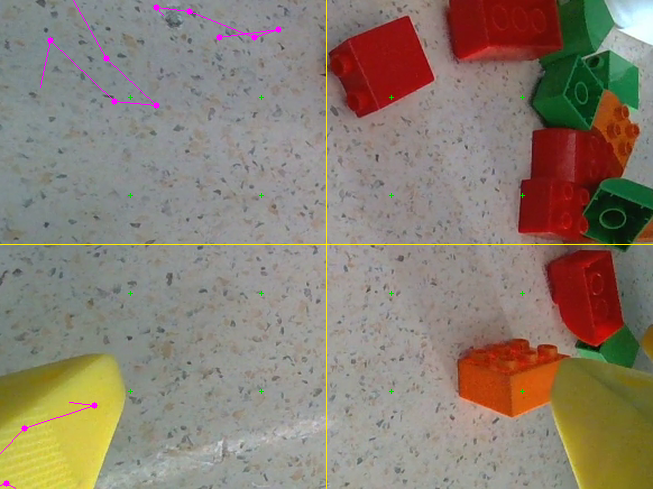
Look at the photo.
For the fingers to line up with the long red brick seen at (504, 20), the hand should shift 8.3 cm right.
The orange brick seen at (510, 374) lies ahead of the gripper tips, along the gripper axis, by 7.7 cm.
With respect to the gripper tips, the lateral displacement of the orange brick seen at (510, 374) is 7.9 cm right.
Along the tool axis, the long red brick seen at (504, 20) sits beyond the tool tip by 17.2 cm.
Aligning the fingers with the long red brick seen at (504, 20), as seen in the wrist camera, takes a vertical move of 6.3 cm up.
